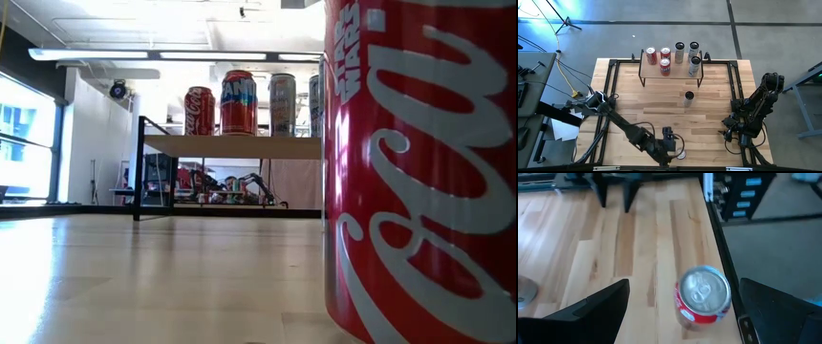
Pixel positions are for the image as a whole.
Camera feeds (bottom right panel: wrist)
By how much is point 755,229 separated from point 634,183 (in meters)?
1.359

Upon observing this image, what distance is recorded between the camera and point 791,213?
1.498 m

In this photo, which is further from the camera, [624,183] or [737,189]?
[737,189]

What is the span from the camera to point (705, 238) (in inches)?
14.25

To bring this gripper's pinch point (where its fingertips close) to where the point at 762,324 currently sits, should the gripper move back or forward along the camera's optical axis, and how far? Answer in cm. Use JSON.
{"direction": "back", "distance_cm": 2.7}

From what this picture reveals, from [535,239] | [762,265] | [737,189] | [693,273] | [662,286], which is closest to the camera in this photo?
[693,273]

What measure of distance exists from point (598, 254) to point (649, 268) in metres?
0.127

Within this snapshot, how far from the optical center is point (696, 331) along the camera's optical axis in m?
0.261

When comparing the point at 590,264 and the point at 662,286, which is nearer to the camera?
the point at 662,286

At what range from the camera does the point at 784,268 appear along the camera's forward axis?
1.197 metres

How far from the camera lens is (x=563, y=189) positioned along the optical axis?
448 mm

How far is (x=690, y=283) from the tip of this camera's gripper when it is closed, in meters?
0.098

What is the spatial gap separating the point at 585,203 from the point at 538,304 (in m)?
0.293

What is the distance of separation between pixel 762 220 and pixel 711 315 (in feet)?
5.204

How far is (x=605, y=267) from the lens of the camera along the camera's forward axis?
13.10 inches

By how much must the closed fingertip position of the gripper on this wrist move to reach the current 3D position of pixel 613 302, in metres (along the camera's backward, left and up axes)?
(0.027, 0.041, -0.004)

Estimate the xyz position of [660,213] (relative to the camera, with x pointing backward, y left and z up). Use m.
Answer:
(-0.410, 0.029, 0.123)

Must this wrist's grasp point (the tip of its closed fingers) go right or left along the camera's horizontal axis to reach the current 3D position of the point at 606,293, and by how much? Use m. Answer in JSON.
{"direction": "left", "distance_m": 0.044}

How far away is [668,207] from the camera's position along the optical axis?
42.1cm

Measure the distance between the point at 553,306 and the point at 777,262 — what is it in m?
1.427

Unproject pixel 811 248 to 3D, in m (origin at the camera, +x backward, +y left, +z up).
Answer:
(-1.282, -1.182, 0.101)

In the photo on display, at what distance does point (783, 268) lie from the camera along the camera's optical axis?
1.194 metres

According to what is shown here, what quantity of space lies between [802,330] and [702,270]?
0.492 feet

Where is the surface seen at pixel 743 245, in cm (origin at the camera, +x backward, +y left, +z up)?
(-132.2, -61.9, 12.4)

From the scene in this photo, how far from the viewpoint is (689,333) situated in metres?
0.260

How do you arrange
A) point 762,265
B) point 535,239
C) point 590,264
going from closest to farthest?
point 590,264, point 535,239, point 762,265

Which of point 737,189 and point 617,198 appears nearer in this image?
point 617,198
